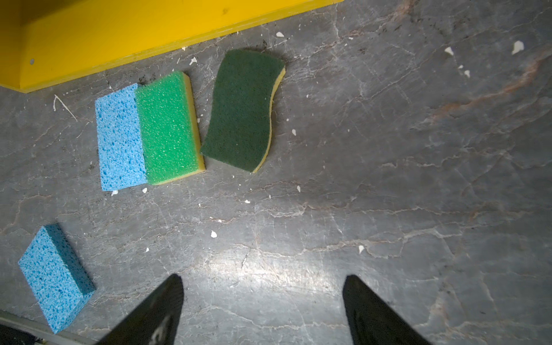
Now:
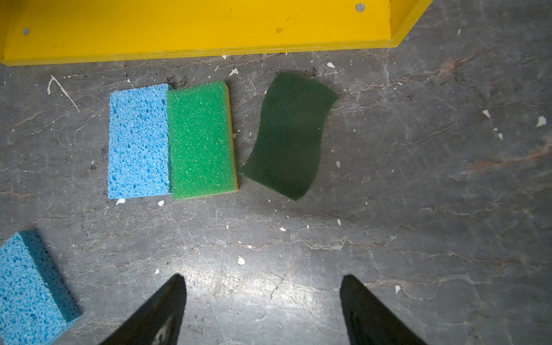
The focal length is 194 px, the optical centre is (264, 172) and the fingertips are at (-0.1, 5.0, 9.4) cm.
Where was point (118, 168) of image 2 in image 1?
[106, 164]
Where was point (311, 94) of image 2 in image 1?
[254, 67]
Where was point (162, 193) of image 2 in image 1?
[142, 181]
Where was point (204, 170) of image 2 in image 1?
[170, 155]
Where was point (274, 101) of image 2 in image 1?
[222, 80]
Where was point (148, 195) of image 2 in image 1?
[132, 184]
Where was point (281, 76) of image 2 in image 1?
[228, 55]
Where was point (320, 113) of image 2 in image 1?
[265, 83]
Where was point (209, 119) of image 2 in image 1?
[170, 108]
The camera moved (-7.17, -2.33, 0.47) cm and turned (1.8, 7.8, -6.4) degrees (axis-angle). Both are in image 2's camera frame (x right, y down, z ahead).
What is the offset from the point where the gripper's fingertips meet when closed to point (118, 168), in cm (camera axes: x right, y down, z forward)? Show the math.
In image 1: (106, 164)
Lens distortion: small
Corrected for the turn = (106, 164) rotated by (-1.8, -7.8, 6.4) degrees = (59, 148)
Parallax in x = 59 - 118 = -59 px
Pixels from centre = 59 - 264 = -205 px
Depth = (focal length · move right - pixels from centre · move ahead) / parallax = (194 · (-7.17) - (-205) · 0.47) / (-59) = (-1390.98 - (-96.35)) / (-59) = -1294.63 / (-59) = 21.9 cm
Right of the camera = (x - centre x) · depth / focal length = (118 - 264) · 21.9 / 194 = -16.5 cm
Down from the camera = (y - centre y) · depth / focal length = (168 - 172) · 21.9 / 194 = -0.5 cm
From the fingertips = (right, down, depth) - fingertips = (-16.5, -0.5, 21.9) - (-0.1, 5.0, 9.4) = (-16.4, -5.5, 12.5) cm
Would closing now pinch that exact spot? no
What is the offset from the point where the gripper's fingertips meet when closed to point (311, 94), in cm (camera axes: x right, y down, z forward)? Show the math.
In image 1: (254, 67)
Lens distortion: small
Corrected for the turn = (254, 67) rotated by (-1.8, -7.8, 6.4) degrees = (239, 72)
Parallax in x = 239 - 311 = -72 px
Pixels from centre = 239 - 264 = -25 px
Depth = (focal length · move right - pixels from centre · move ahead) / parallax = (194 · (-7.17) - (-25) · 0.47) / (-72) = (-1390.98 - (-11.75)) / (-72) = -1379.23 / (-72) = 19.2 cm
Right of the camera ≈ 4.7 cm
Down from the camera ≈ -7.3 cm
From the fingertips = (right, down, depth) - fingertips = (4.7, -7.3, 19.2) - (-0.1, 5.0, 9.4) = (4.8, -12.3, 9.8) cm
Would closing now pinch that exact spot? no
